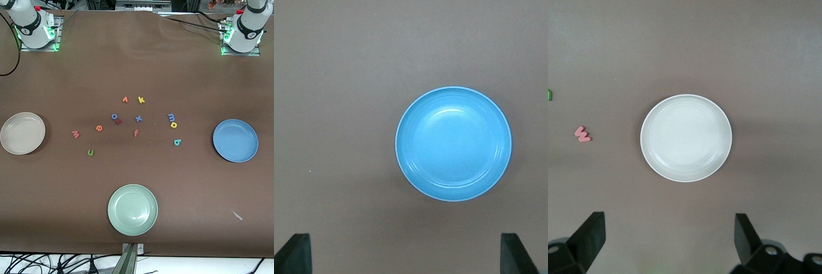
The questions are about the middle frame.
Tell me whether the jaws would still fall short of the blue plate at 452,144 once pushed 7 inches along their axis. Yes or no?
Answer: Yes.
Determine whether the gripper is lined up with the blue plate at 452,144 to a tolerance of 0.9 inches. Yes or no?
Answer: No.
